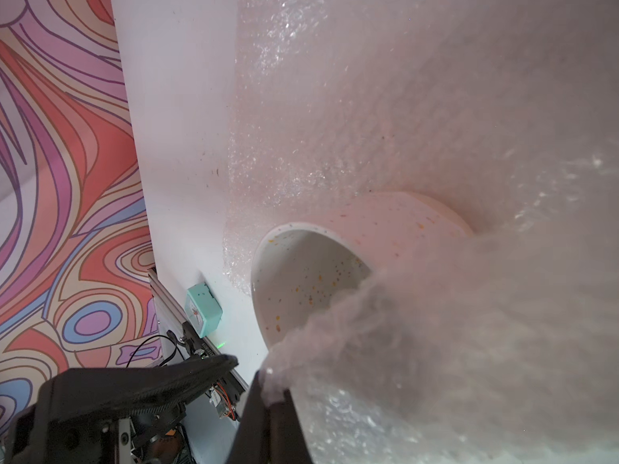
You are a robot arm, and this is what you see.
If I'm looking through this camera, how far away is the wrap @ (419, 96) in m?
0.159 m.
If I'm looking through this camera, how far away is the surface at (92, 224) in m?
0.511 m.
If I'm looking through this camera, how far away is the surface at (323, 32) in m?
0.186 m.
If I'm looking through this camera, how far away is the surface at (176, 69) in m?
0.324 m.
